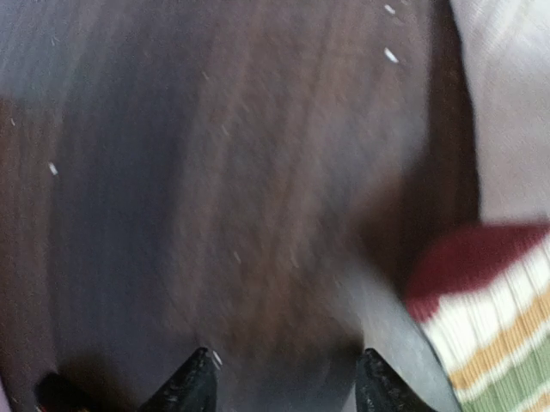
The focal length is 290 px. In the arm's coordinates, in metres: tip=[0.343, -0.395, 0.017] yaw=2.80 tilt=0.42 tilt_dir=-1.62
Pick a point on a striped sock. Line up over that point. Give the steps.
Striped sock: pixel (478, 296)
Where the gripper would land: (287, 356)
Gap right in the image ~ 0.070 m
Gap up in the image ~ 0.025 m
Image right, in the arm's axes = (cos(yaw), sin(yaw)) = (cos(2.80), sin(2.80)) = (-0.942, 0.335)
Image up, in the arm's axes = (-sin(yaw), cos(yaw)) = (-0.335, -0.942)
Move = gap right * image right + gap up * image up = 0.070 * (-0.942, 0.335) + 0.025 * (-0.335, -0.942) = (-0.074, 0.000) m
Target = tip + move = (0.343, -0.395) + (-0.074, 0.000) = (0.269, -0.395) m
Length of the move = sqrt((-0.074)**2 + 0.000**2) = 0.074 m
Lined up before the move (within 0.02 m)? 0.074 >= 0.02, so no
